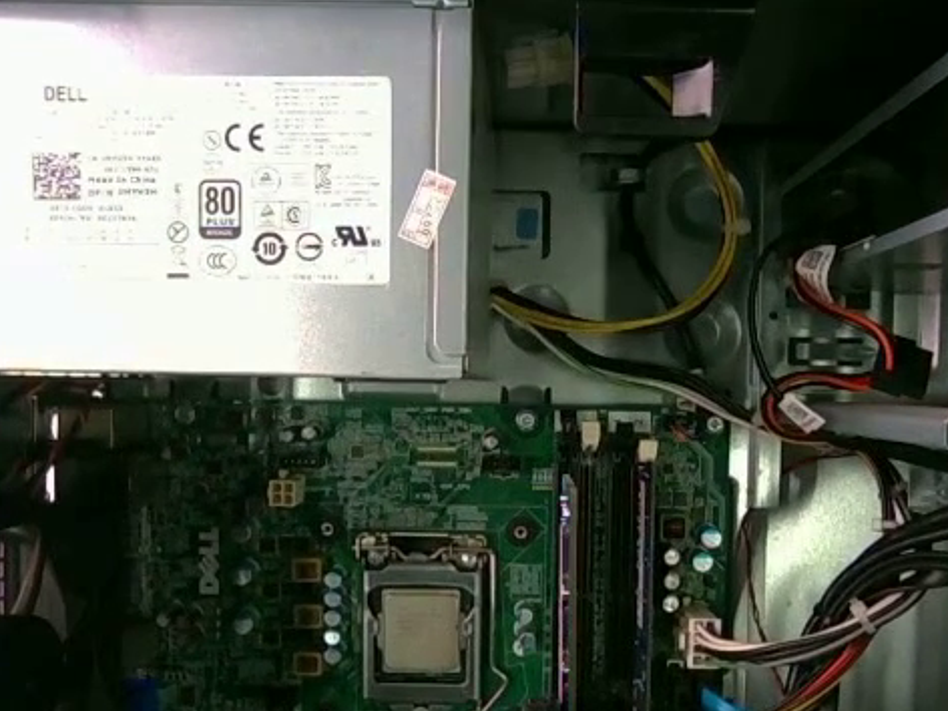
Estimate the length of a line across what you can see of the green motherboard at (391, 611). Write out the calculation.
Physical size ≈ 20.9 cm
Endpoints: (137, 611), (675, 611)
Size in pixels = 675 − 137 = 538 px
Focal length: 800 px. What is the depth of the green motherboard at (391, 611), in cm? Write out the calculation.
Depth = focal length × physical size / size in pixels = 800 × 20.9 / 538 = 31.1 cm
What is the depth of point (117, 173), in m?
0.163
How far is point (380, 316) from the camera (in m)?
0.164
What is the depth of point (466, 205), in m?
0.164
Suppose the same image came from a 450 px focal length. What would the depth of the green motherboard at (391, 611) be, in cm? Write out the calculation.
Depth = focal length × physical size / size in pixels = 450 × 20.9 / 538 = 17.5 cm
